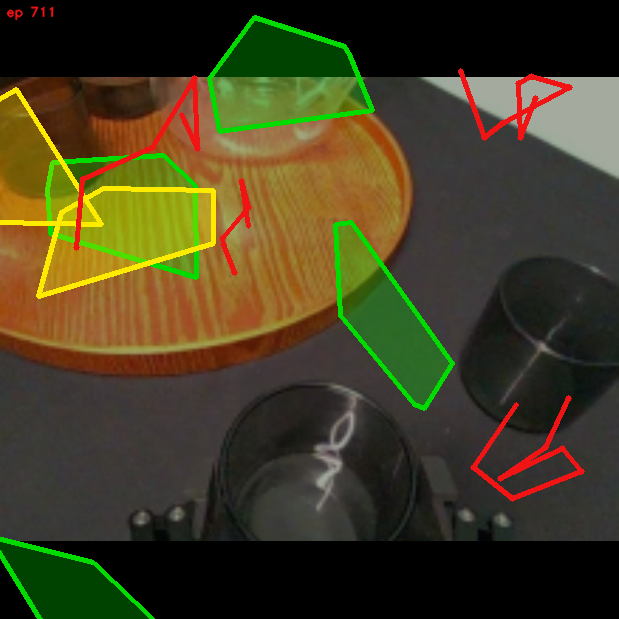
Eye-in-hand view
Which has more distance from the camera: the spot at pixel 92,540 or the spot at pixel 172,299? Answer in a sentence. The spot at pixel 172,299 is the farther one.
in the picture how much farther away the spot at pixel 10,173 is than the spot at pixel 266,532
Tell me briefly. Approximately 12.2 cm.
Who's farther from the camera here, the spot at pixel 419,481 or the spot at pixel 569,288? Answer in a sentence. It's the spot at pixel 569,288.
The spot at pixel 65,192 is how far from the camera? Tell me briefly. Looks like 32.6 cm.
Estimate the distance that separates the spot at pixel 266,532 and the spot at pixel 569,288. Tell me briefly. roughly 18.7 cm
